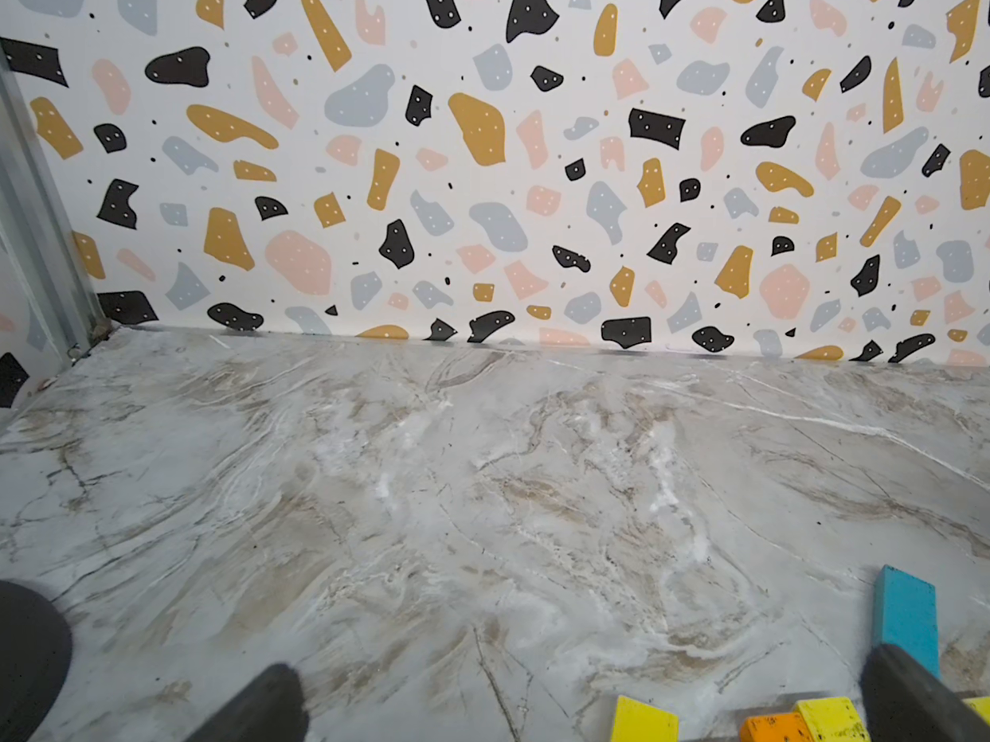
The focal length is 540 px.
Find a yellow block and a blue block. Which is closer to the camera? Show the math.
Yellow block: at (643, 740), depth: about 24.2 cm
Blue block: at (903, 597), depth: about 32.2 cm
Compare the depths: 24.2 < 32.2
Closer to the camera: yellow block
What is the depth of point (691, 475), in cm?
41.4
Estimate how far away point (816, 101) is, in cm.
49.3
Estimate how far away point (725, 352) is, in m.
0.618
